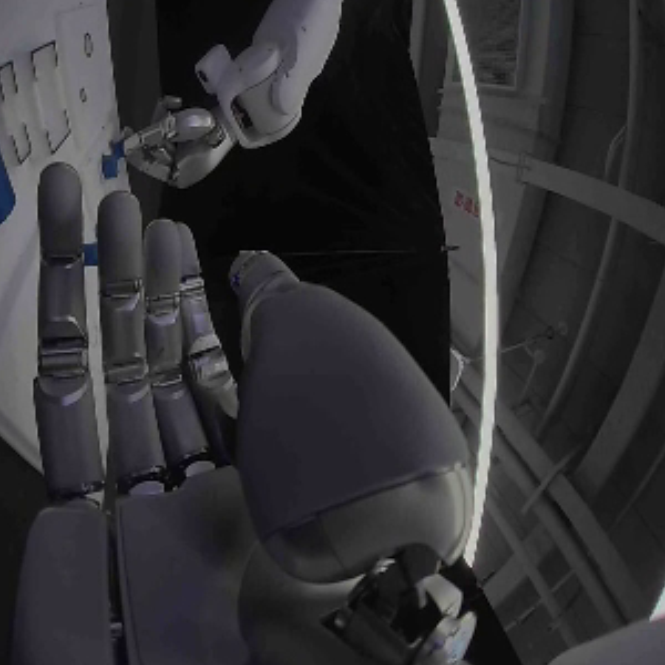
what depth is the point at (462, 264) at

2744 millimetres

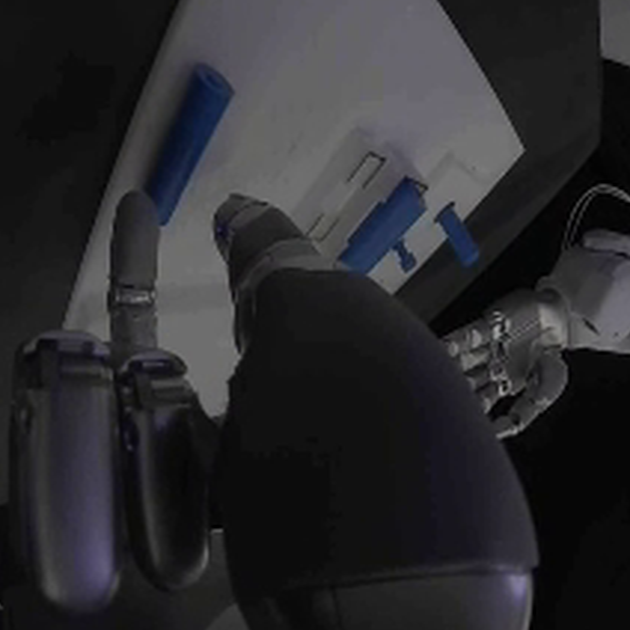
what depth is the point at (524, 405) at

416 millimetres

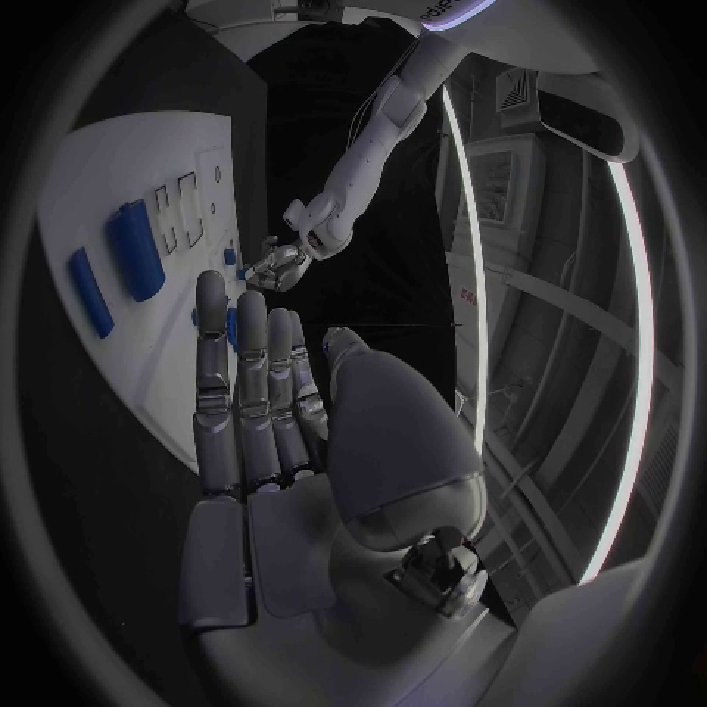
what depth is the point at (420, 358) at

848 millimetres

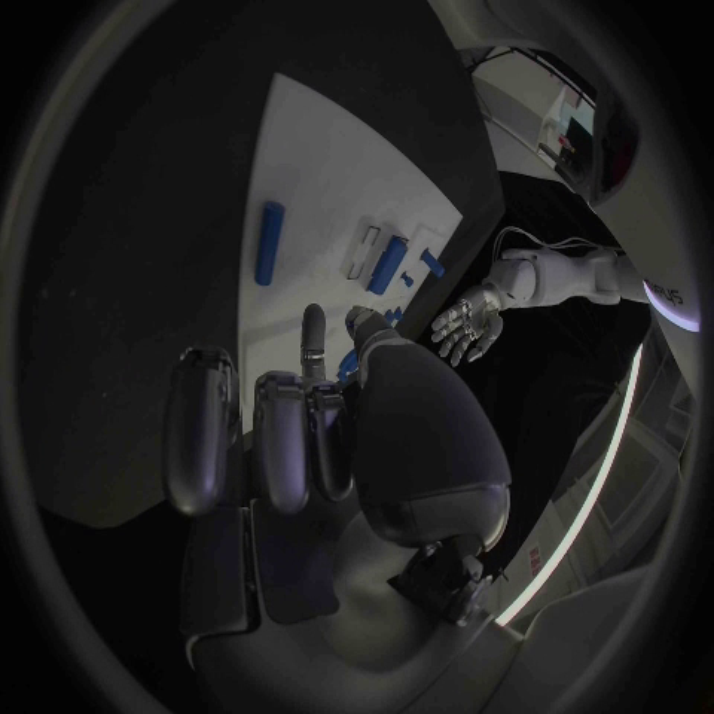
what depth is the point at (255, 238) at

124 millimetres

